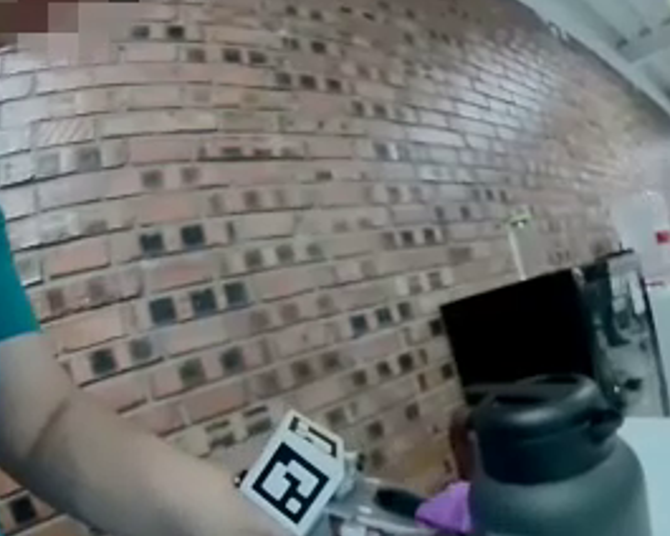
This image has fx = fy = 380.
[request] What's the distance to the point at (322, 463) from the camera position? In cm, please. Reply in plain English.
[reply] 28.6 centimeters, roughly.
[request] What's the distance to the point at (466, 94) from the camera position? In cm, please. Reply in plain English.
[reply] 127.3 centimeters, roughly.
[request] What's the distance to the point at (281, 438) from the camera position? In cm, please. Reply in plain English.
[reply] 30.4 centimeters, roughly.
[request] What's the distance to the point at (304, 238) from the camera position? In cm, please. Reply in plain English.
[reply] 87.1 centimeters, roughly.
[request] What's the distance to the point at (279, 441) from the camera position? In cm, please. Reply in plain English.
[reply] 30.4 centimeters, roughly.
